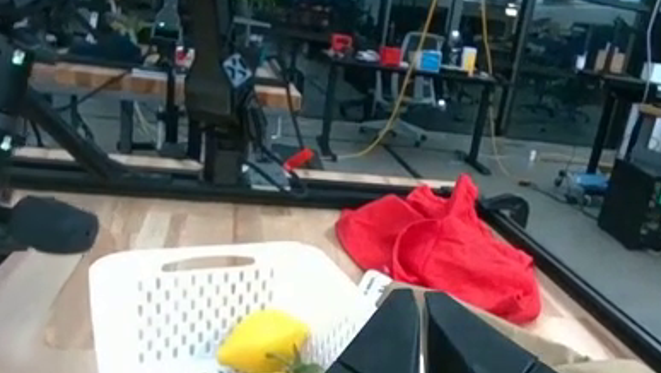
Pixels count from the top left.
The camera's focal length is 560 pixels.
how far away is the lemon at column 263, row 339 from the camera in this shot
About 36.7cm from the camera.
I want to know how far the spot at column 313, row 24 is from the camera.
Roughly 429.5cm.
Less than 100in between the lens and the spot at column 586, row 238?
nope
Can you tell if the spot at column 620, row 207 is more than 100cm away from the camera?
yep
